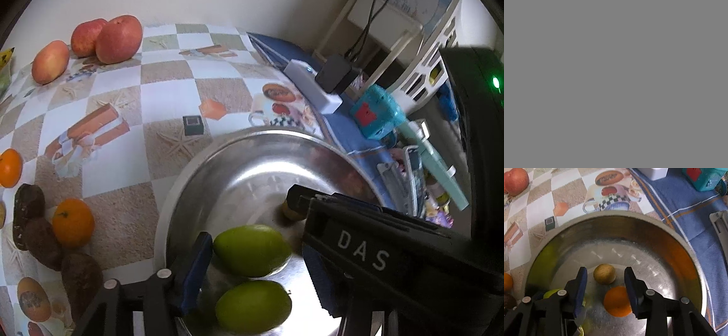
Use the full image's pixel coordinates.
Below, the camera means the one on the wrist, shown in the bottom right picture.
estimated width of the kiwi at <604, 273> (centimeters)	2.7
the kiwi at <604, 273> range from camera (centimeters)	13.2
